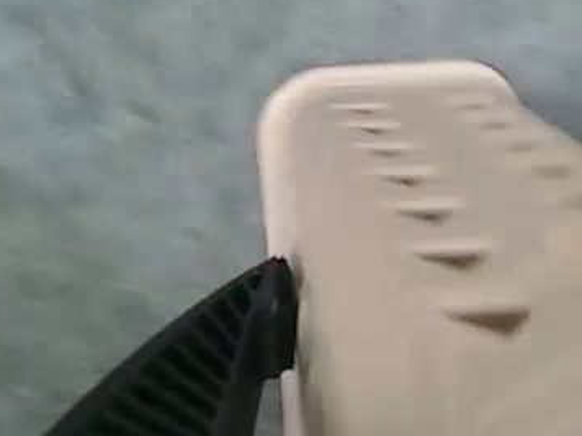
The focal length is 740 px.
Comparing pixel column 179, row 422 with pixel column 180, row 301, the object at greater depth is pixel column 180, row 301.
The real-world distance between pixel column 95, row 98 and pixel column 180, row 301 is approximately 66 millimeters.
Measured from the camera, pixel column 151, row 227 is 220 millimeters away.
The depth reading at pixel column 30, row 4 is 191 millimeters.
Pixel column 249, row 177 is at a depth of 215 millimeters.
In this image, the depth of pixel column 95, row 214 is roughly 217 millimeters.
